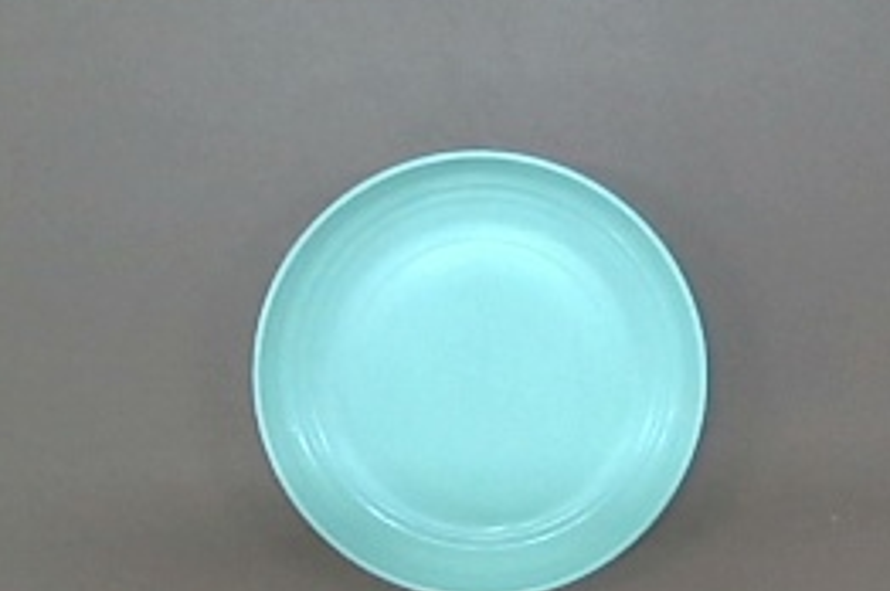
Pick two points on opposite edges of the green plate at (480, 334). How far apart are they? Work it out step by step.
Actual span ≈ 19.5 cm
Opposite edges: (256, 377), (704, 377)
Span in the image = 704 - 256 = 448 px
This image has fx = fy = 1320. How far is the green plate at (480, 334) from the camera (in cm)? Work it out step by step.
Depth = focal length · actual span / span in the image = 1320 · 19.5 / 448 = 57.5 cm
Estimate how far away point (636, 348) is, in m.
0.588
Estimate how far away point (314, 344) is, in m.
0.581
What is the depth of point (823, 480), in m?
0.607
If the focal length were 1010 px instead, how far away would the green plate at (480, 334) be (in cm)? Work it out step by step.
Depth = focal length · actual span / span in the image = 1010 · 19.5 / 448 = 44.0 cm
